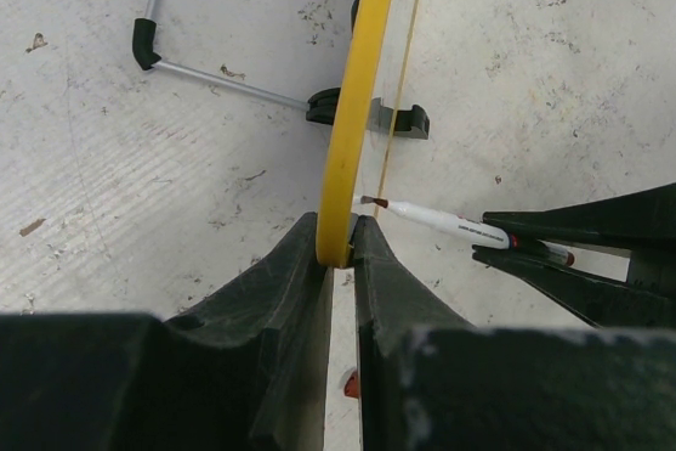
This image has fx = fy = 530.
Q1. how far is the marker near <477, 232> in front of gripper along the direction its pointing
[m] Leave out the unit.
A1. 0.058

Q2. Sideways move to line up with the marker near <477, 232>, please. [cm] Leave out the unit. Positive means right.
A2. 6.3

